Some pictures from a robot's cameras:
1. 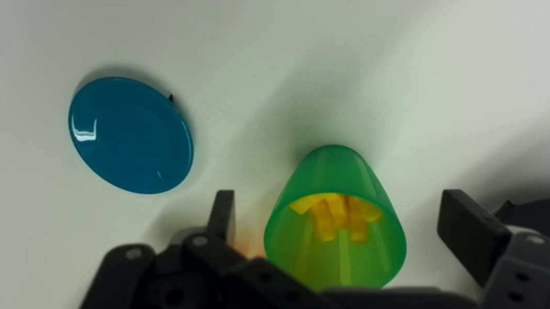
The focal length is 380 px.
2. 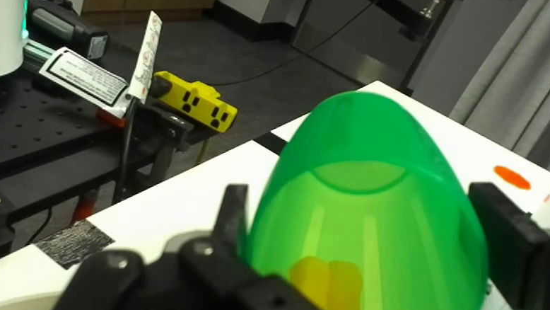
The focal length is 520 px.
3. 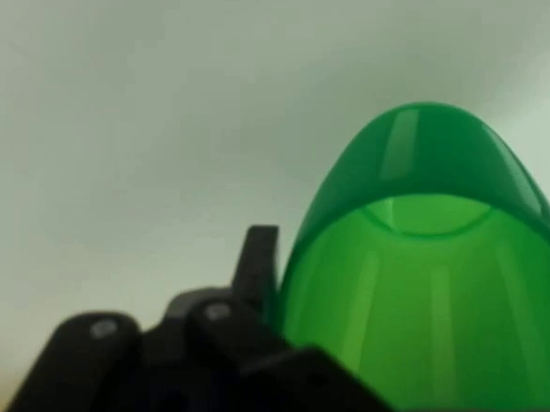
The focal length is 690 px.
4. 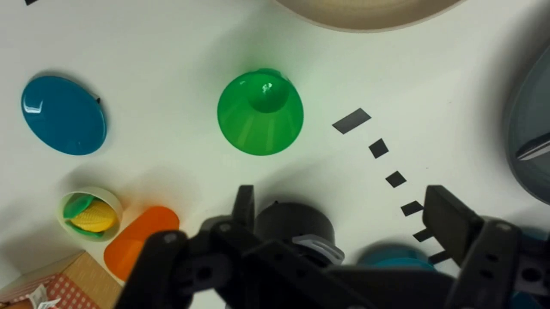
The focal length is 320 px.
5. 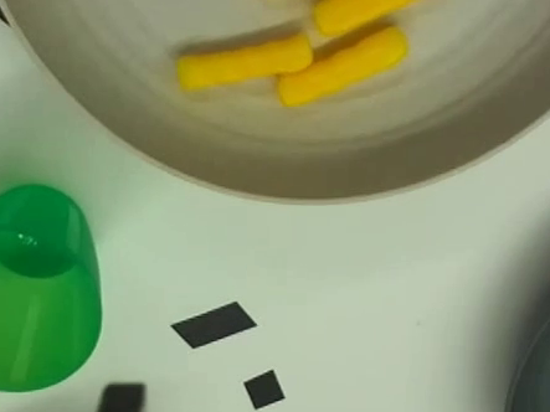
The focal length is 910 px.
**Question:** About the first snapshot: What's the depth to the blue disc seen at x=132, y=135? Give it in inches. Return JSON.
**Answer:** {"answer_in": 11.0}

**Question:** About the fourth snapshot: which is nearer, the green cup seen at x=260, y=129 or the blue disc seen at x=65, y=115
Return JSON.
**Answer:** {"answer": "green cup"}

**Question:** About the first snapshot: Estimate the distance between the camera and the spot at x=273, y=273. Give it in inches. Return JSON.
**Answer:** {"answer_in": 3.6}

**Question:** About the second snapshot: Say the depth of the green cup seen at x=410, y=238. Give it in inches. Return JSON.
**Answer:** {"answer_in": 6.5}

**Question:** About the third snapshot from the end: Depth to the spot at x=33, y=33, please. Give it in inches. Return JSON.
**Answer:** {"answer_in": 10.9}

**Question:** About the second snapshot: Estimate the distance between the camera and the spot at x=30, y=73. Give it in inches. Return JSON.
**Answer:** {"answer_in": 20.8}

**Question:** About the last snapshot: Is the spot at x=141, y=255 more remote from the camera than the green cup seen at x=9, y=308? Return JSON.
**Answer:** {"answer": true}

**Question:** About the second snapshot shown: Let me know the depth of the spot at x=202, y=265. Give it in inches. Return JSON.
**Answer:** {"answer_in": 4.5}

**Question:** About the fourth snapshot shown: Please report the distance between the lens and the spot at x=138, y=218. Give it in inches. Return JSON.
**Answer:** {"answer_in": 15.9}

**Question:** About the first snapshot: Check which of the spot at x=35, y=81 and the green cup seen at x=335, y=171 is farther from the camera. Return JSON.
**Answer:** {"answer": "spot at x=35, y=81"}

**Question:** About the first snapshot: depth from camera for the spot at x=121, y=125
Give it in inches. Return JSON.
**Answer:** {"answer_in": 10.8}

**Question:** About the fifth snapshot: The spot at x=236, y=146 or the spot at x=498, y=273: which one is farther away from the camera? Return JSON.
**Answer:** {"answer": "spot at x=498, y=273"}

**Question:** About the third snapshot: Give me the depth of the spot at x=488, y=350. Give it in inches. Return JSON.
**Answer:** {"answer_in": 6.8}

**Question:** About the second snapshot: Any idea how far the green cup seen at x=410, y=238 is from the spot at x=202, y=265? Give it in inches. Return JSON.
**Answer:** {"answer_in": 3.0}

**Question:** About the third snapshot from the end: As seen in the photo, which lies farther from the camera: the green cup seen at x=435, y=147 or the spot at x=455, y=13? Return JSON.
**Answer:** {"answer": "spot at x=455, y=13"}

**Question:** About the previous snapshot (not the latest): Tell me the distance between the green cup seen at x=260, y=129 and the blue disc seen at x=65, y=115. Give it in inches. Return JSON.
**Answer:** {"answer_in": 9.2}

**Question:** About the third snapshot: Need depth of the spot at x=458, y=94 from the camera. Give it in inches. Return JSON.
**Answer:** {"answer_in": 9.9}

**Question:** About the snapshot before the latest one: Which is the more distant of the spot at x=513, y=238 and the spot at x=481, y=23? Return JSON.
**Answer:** {"answer": "spot at x=481, y=23"}

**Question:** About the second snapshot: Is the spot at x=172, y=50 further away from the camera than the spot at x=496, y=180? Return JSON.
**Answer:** {"answer": true}

